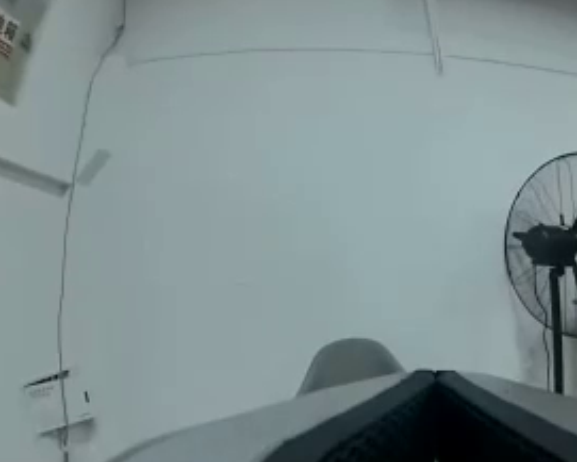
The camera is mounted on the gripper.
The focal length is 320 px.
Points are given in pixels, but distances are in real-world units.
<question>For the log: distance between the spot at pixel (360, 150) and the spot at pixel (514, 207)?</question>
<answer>82.6 cm</answer>
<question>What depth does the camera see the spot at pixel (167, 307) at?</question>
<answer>156.6 cm</answer>
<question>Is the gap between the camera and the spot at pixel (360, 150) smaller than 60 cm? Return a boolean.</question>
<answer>false</answer>
